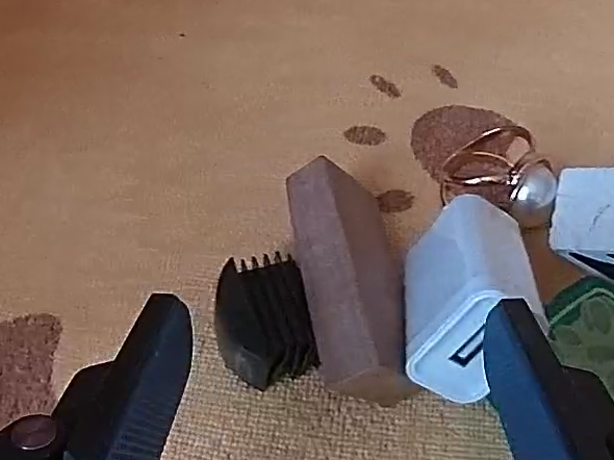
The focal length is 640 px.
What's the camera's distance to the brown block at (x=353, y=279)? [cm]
14.1 centimetres
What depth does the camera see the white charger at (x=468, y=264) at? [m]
0.134 metres
